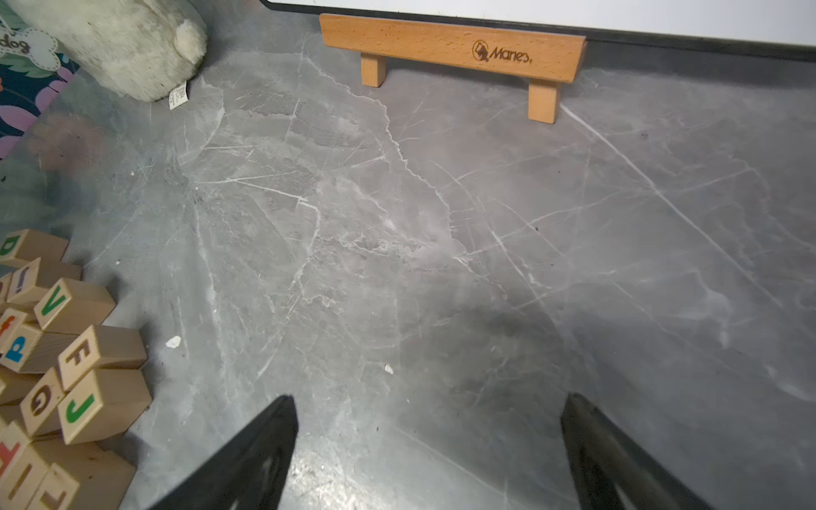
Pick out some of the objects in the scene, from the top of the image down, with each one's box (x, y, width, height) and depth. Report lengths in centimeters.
1. white plush toy: [6, 0, 201, 101]; 30.0 cm
2. whiteboard with wooden stand: [320, 14, 266, 109]; 15.9 cm
3. wooden letter block: [59, 326, 88, 65]; 19.8 cm
4. wooden letter block: [58, 369, 94, 76]; 18.2 cm

